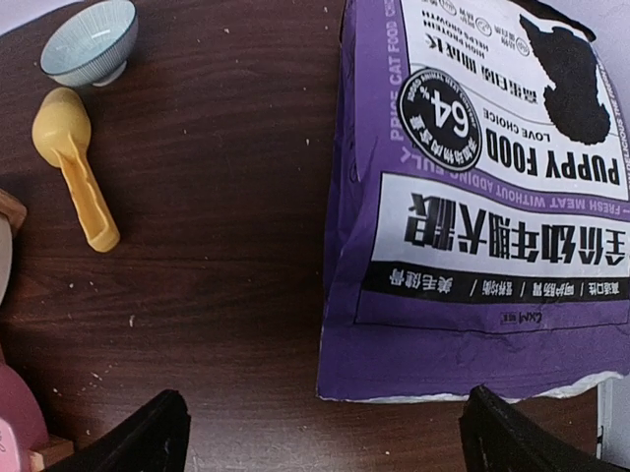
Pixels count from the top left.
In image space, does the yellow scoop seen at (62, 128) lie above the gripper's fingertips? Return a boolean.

True

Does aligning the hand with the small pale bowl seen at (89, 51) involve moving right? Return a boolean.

False

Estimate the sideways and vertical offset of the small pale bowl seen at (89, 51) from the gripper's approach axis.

25.0 cm left and 16.1 cm up

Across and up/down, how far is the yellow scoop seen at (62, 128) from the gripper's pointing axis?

22.9 cm left and 8.2 cm up

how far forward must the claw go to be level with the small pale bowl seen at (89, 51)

About 25.4 cm

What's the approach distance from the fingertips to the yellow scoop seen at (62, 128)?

About 17.9 cm

